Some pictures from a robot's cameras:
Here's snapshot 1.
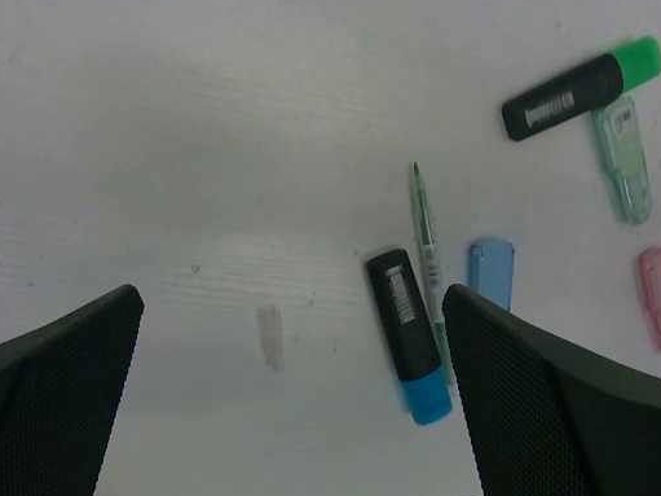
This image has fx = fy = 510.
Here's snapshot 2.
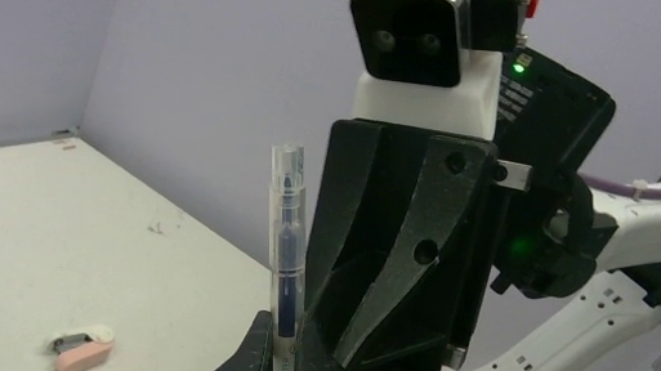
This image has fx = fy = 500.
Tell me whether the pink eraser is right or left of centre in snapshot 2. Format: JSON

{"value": "left"}

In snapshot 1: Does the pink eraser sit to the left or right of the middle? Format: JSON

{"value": "right"}

